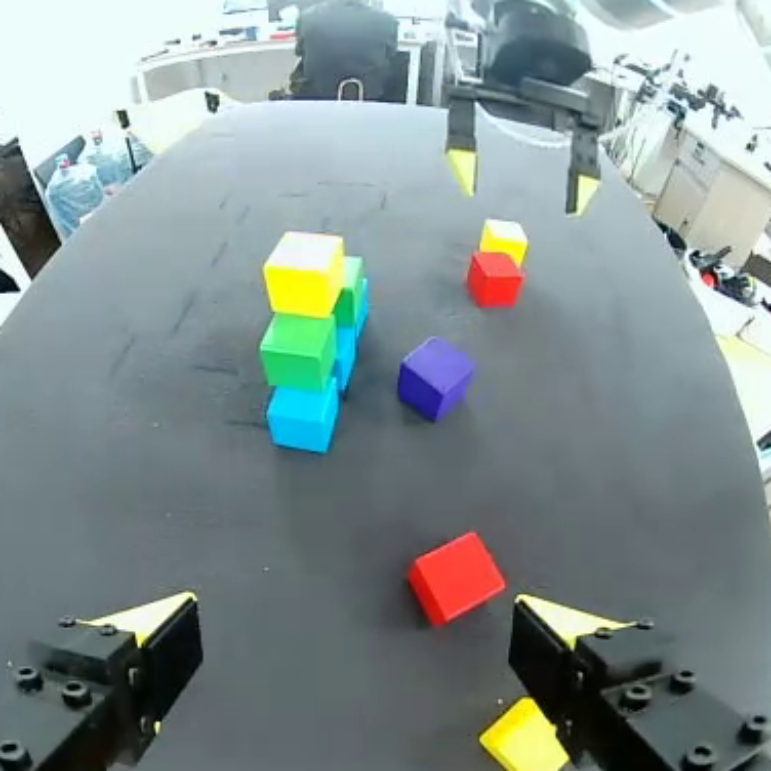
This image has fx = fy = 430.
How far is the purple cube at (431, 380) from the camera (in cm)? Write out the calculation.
True size ≈ 4.2 cm
Opposite edges: (408, 404), (461, 351)
Size in pixels = √((461 - 408)² + (404 - 351)²) = 75 px
Depth = focal length × true size / size in pixels = 430 × 4.2 / 75 = 24.1 cm
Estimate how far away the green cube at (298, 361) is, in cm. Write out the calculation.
True size ≈ 3.6 cm
Opposite edges: (298, 316), (298, 388)
Size in pixels = 388 - 316 = 72 px
Depth = focal length × true size / size in pixels = 430 × 3.6 / 72 = 21.5 cm
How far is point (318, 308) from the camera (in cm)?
19.9
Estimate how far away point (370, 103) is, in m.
0.576
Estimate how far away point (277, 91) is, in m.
1.891
